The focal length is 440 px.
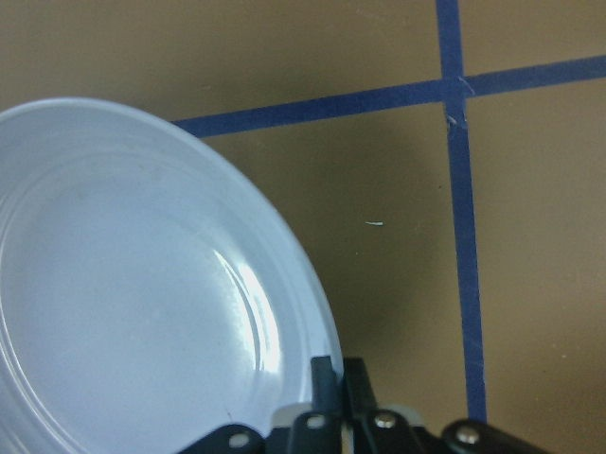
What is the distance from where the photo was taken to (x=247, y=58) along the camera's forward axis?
0.682ft

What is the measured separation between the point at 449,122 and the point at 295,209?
0.08 metres

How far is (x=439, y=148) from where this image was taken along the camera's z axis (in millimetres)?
209

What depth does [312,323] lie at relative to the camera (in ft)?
0.54

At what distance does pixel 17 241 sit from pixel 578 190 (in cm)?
25.0

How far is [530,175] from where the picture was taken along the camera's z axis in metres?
0.21

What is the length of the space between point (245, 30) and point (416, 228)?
0.408ft

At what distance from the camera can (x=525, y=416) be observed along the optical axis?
23.1 cm

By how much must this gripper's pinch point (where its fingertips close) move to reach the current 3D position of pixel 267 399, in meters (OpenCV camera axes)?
(-0.027, 0.012, 0.018)

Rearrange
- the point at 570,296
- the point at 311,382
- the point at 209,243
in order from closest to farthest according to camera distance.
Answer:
the point at 311,382, the point at 209,243, the point at 570,296

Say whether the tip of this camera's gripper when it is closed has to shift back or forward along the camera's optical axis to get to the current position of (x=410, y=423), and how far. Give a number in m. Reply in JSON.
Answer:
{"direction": "back", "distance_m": 0.045}

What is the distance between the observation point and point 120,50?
0.21 m

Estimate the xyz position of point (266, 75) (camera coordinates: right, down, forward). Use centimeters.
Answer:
(-1.8, -7.2, 20.9)

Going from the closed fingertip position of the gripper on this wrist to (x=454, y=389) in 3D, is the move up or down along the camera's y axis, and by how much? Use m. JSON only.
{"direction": "down", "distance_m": 0.028}

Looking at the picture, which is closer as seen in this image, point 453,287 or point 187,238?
point 187,238

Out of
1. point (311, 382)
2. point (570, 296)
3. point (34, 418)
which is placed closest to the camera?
point (311, 382)

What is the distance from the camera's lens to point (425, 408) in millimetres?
235

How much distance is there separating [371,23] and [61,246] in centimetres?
16.6

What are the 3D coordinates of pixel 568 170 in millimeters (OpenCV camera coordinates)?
(124, -26, 206)

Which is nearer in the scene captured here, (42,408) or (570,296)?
(42,408)

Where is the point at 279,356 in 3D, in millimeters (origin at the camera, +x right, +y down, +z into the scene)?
(-10, 52, 176)

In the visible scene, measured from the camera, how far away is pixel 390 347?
0.754ft

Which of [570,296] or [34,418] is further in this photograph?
[570,296]

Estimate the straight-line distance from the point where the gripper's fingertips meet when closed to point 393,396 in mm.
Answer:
89

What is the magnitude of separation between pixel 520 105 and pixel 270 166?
12.0 cm

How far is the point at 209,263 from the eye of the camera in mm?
175

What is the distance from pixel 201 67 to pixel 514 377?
22.2 cm
